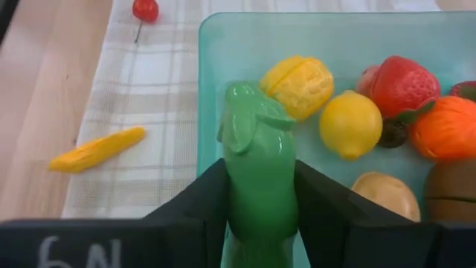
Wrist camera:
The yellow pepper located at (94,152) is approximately 17 mm in width.
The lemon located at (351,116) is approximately 45 mm in width.
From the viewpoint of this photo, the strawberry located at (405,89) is 169 mm away.
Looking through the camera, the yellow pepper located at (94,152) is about 175 mm away.
